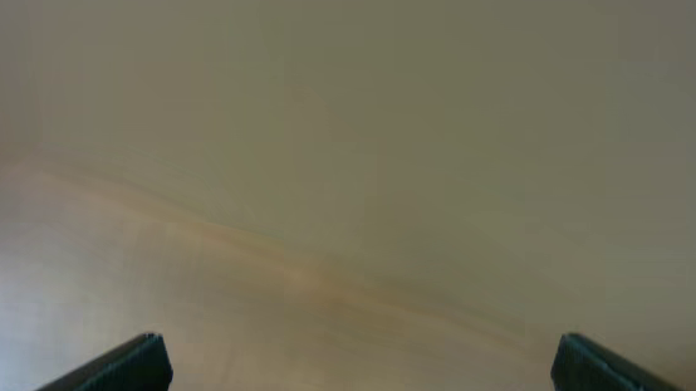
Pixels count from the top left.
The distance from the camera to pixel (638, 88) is 319 mm.
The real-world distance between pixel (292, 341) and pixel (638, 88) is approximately 448 mm.
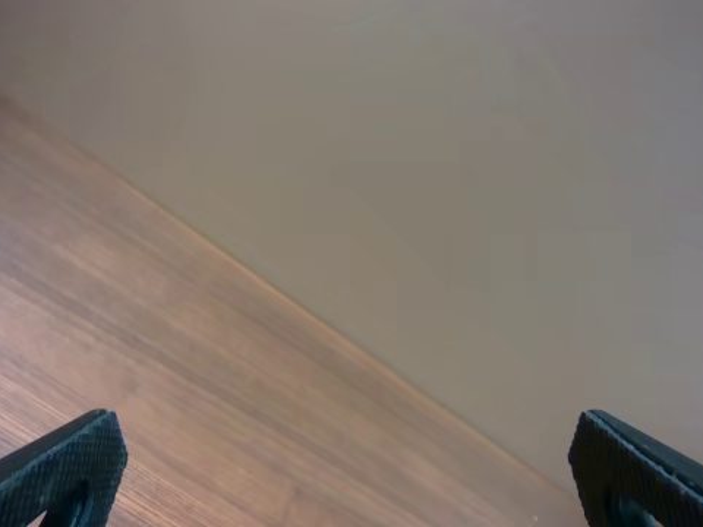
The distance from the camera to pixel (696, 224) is 573 mm.
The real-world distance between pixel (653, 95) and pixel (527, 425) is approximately 476 mm.
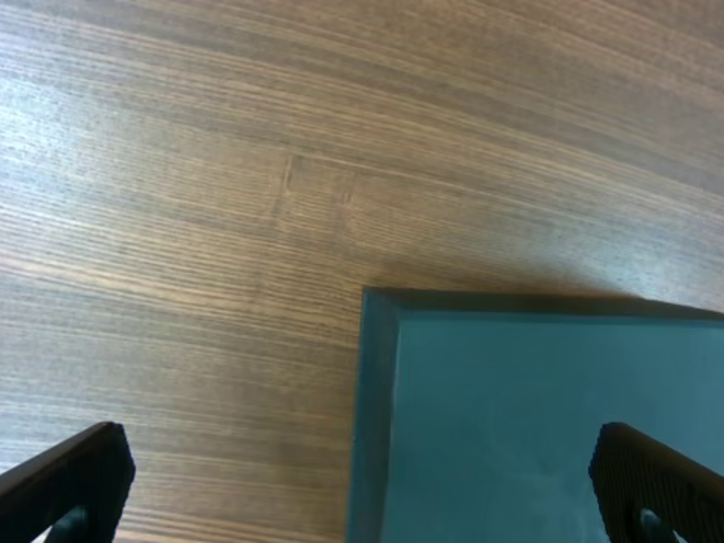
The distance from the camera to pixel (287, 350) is 288 mm.
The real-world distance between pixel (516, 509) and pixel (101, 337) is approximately 234 mm.
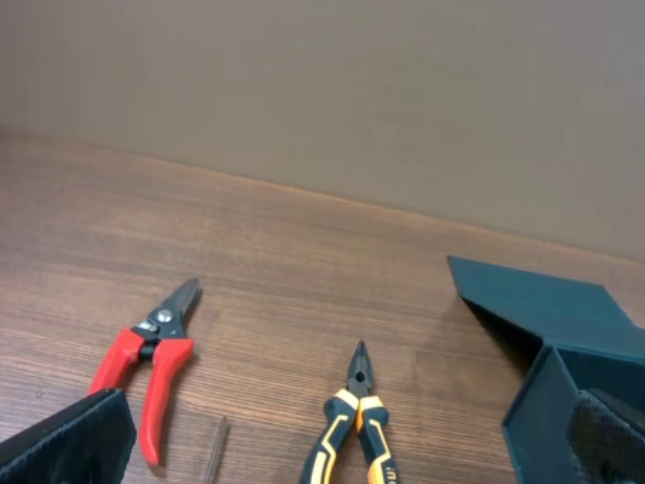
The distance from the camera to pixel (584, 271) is 567 mm.
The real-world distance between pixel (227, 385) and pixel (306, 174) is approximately 361 mm.
